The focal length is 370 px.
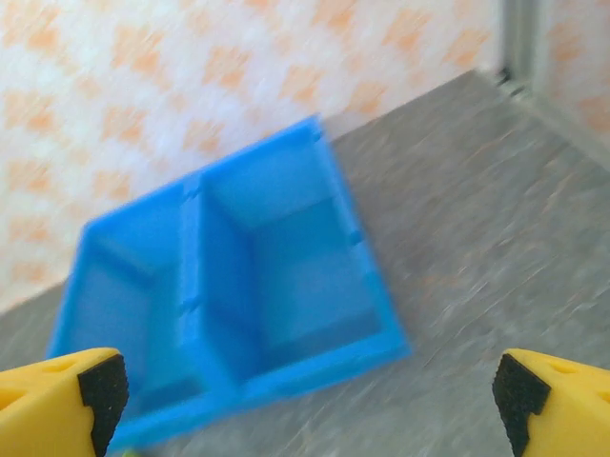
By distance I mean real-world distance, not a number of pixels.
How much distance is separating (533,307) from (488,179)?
14.8 cm

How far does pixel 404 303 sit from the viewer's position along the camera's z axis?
0.355m

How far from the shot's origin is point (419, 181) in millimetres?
433

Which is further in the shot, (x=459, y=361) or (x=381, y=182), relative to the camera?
(x=381, y=182)

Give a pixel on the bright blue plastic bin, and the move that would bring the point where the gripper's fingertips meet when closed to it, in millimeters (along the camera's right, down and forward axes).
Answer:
[305,366], offset (-3, 78, 204)

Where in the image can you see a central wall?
(195, 276)

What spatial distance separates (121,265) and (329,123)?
0.329 meters

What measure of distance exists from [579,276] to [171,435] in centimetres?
38.6

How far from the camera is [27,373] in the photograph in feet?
0.246

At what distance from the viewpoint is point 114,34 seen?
15.00 inches

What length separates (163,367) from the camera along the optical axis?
410mm

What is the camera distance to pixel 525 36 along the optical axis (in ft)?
1.518

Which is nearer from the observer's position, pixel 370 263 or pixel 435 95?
pixel 370 263

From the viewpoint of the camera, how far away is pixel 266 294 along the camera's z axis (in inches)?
16.41

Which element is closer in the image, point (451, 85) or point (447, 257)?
point (447, 257)

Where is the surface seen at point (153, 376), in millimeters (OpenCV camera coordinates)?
(-171, 167, 408)

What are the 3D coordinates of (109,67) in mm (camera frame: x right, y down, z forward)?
(-217, -172, 401)

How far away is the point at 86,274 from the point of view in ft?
1.331

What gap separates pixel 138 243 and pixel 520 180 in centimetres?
44.7
